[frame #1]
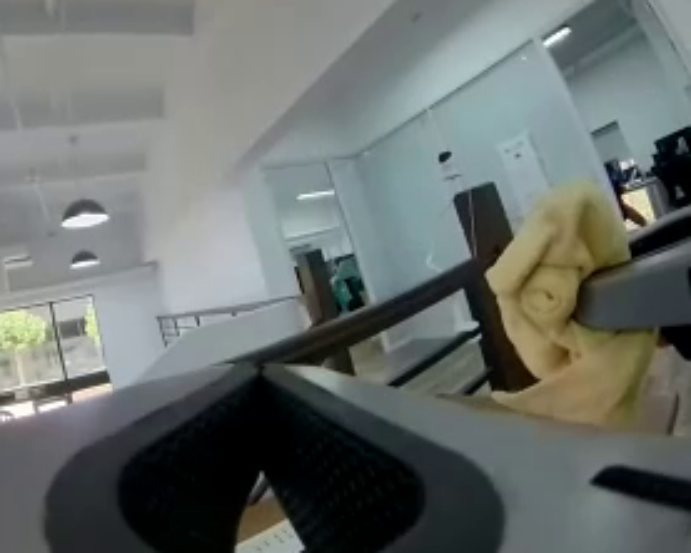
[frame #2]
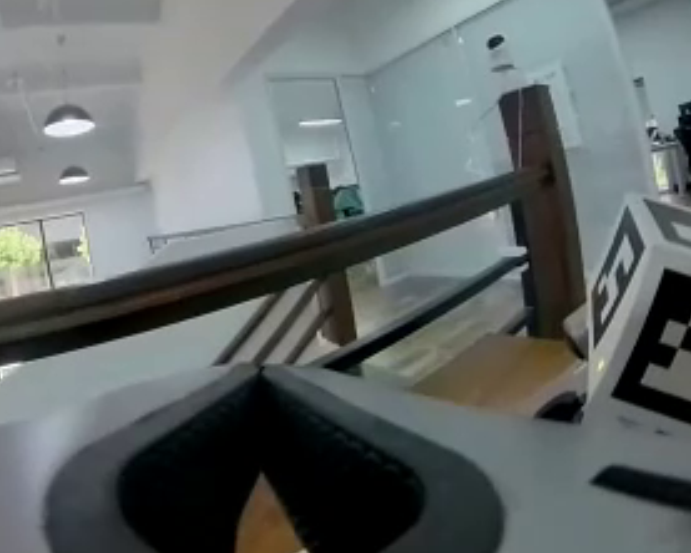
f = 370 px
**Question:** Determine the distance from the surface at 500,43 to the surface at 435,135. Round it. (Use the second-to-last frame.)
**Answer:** Approx. 1.1 meters

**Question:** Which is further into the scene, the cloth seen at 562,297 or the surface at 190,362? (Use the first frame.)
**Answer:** The surface at 190,362

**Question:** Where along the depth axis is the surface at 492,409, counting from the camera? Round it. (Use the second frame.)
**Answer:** Approx. 0.5 meters

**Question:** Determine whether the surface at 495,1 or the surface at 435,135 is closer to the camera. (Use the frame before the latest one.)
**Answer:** The surface at 495,1

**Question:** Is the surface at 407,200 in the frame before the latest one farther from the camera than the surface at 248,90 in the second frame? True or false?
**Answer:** True

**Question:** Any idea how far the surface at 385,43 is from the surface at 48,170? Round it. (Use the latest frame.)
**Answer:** Approx. 5.5 meters

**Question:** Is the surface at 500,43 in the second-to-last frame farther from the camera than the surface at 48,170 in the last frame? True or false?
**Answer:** False

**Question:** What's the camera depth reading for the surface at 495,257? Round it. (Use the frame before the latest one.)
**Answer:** Approx. 1.5 meters

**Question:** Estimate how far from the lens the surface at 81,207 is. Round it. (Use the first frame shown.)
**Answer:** Approx. 3.1 meters

